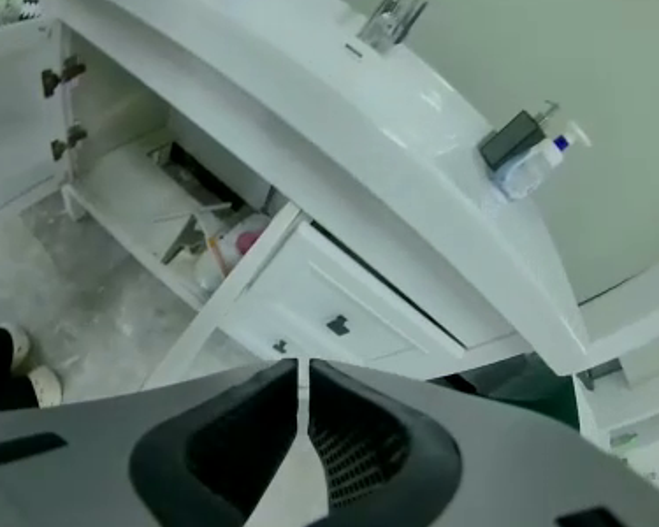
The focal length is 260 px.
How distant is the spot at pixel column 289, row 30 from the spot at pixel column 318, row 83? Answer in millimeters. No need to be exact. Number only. 423
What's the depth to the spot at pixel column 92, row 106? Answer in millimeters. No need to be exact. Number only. 429
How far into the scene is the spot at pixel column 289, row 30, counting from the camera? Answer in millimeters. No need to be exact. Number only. 407
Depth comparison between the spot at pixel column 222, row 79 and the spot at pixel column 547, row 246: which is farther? spot at pixel column 547, row 246
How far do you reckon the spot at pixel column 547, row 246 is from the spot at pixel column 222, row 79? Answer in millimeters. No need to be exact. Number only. 541
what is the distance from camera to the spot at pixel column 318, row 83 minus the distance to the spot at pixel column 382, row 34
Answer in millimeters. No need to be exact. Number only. -253
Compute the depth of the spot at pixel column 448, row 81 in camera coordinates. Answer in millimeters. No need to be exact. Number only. 625
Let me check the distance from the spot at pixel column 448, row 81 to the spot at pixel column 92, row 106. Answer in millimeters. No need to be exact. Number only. 964
